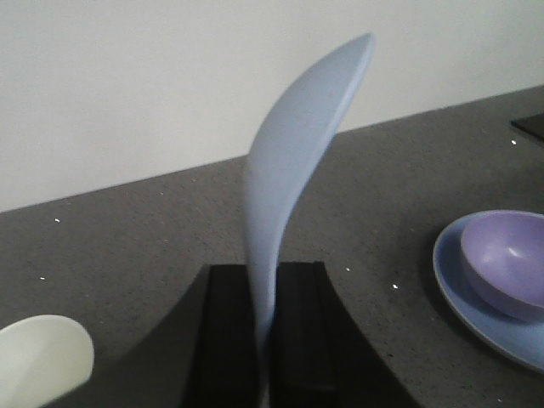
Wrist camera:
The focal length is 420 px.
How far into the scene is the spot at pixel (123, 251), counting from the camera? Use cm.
approximately 53.3 centimetres
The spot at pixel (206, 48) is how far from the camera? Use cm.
approximately 58.5 centimetres
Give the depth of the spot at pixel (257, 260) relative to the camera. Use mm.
approximately 95 millimetres
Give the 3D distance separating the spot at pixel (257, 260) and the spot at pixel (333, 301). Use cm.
approximately 2.0 centimetres
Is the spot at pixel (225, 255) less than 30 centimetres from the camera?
no
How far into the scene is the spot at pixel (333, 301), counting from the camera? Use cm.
approximately 9.7 centimetres
